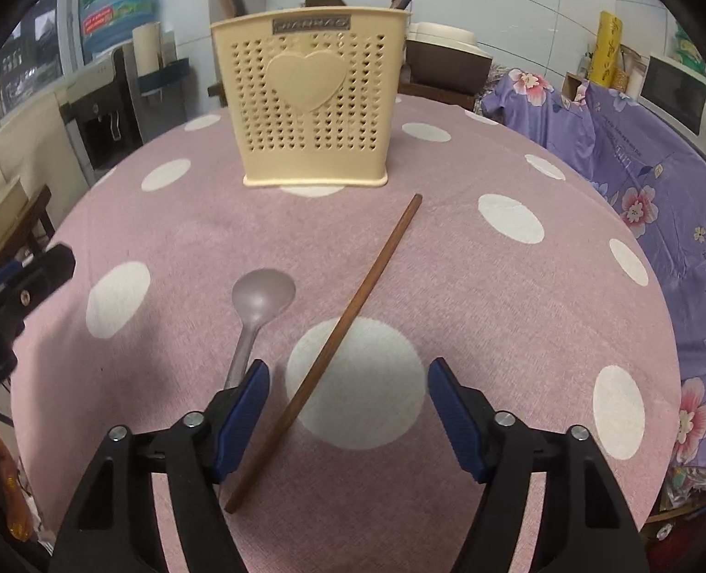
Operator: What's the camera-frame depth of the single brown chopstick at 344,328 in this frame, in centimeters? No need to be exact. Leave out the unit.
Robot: 15
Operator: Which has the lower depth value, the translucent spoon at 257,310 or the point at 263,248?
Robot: translucent spoon at 257,310
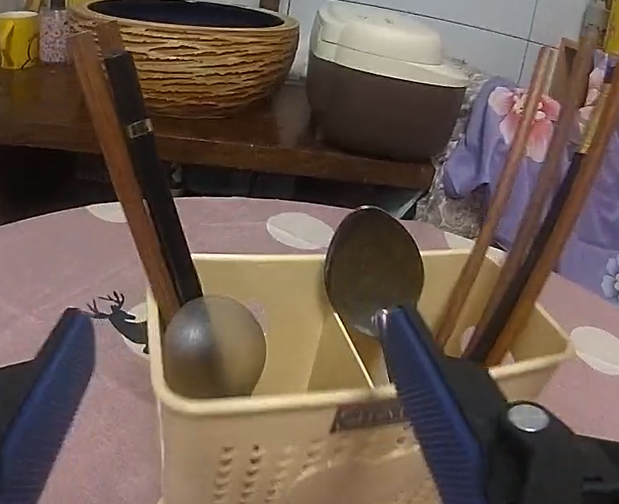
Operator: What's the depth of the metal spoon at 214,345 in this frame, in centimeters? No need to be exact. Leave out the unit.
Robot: 15
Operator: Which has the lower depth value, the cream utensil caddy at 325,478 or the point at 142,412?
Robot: cream utensil caddy at 325,478
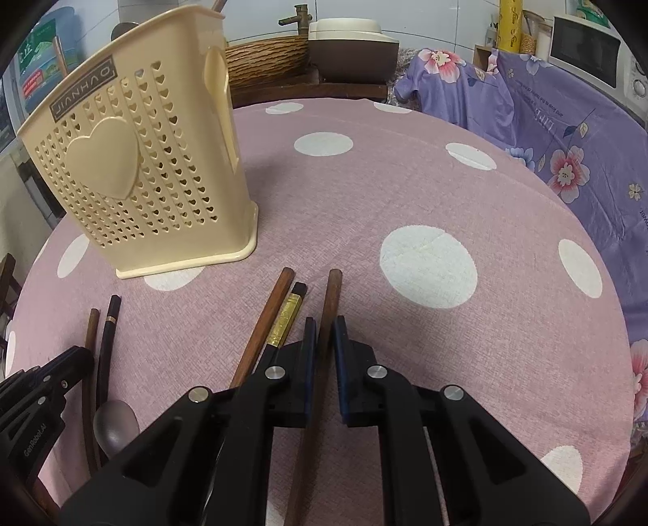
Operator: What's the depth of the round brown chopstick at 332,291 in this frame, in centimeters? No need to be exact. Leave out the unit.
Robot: 14
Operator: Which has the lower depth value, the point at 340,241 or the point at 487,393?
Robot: point at 487,393
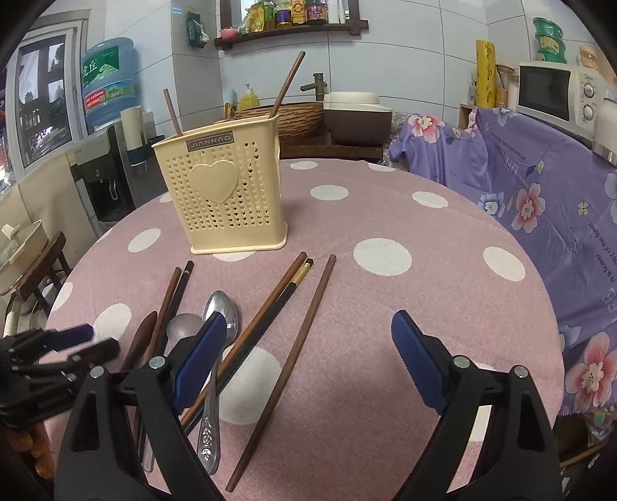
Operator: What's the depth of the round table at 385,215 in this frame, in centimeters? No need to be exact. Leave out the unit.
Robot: 34
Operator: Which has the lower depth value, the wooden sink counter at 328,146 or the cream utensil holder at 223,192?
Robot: cream utensil holder
